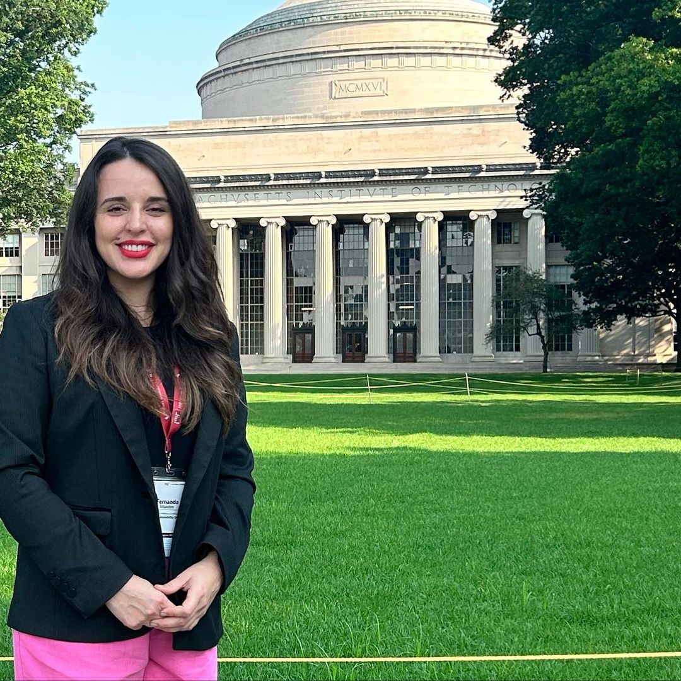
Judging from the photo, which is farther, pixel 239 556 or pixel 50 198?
pixel 50 198

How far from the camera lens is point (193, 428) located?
3832 mm

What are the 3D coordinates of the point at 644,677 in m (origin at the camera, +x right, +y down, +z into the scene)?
(1.99, 2.21, 6.73)

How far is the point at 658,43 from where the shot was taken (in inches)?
1104

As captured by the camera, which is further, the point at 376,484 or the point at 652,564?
the point at 376,484

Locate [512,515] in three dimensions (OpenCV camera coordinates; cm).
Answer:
(216, 220, 1290)

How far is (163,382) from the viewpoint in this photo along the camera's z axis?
3.87 meters

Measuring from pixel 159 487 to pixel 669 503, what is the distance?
11506 mm

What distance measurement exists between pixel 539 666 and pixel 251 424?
2183cm

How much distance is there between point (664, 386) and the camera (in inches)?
1918

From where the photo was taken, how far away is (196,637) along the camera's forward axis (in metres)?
3.74

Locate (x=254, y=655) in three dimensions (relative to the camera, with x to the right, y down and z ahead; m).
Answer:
(-0.60, 2.19, 7.14)

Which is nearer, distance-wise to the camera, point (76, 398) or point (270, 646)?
point (76, 398)

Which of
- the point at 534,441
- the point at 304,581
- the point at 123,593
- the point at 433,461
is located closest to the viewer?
the point at 123,593

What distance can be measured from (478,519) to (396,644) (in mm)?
5414

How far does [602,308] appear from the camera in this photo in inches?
2259

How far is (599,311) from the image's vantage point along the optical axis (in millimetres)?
58344

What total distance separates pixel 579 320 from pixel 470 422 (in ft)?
129

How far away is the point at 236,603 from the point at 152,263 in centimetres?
510

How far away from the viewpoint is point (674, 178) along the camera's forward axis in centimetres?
2705

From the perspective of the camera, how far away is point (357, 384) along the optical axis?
194 ft

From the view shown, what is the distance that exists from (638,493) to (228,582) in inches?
471

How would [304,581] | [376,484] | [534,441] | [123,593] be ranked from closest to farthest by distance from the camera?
[123,593]
[304,581]
[376,484]
[534,441]
